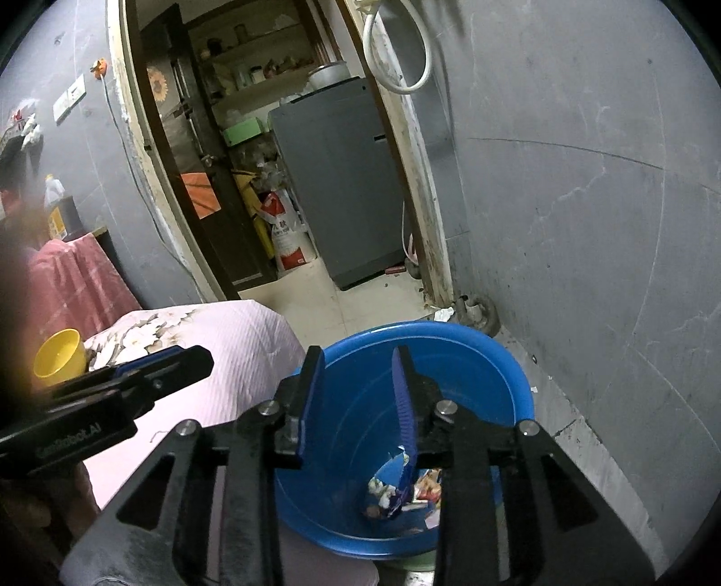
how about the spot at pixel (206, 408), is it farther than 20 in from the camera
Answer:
No
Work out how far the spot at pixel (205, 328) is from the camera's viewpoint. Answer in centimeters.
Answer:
The camera is 32.9 cm from the spot at pixel (205, 328).
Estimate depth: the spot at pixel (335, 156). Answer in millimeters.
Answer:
That's 1003 mm.
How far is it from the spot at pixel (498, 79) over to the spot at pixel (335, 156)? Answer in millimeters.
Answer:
They're about 730 mm apart.
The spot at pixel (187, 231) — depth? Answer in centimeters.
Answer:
70.7 cm, roughly.
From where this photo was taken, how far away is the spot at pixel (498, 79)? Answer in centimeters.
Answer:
Roughly 37.8 cm.
